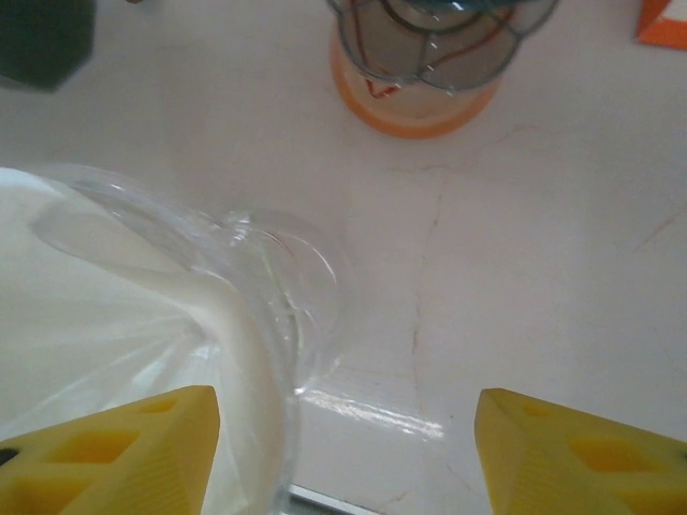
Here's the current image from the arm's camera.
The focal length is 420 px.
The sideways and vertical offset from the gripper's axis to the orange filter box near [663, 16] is 17.7 centimeters to the right and 8.7 centimeters up.
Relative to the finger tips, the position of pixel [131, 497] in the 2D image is lower.
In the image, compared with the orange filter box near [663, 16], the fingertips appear lower.
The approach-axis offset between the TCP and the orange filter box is 20.3 centimeters.
